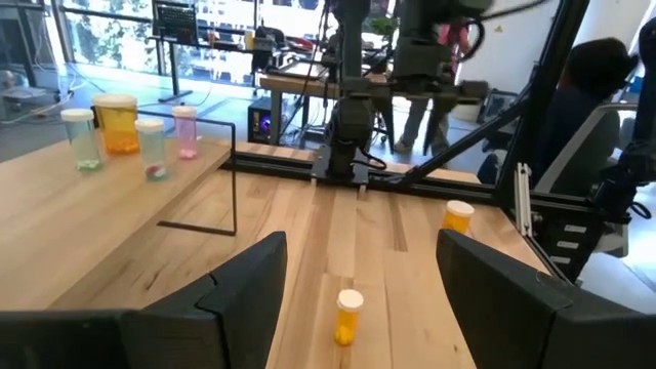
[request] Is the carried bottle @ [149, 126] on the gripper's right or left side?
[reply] left
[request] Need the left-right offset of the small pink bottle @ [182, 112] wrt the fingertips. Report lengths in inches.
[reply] left 7.4 in
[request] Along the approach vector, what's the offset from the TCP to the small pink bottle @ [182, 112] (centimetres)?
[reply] roughly 30.3 cm
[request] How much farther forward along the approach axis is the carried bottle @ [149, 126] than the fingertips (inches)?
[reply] roughly 9.3 in
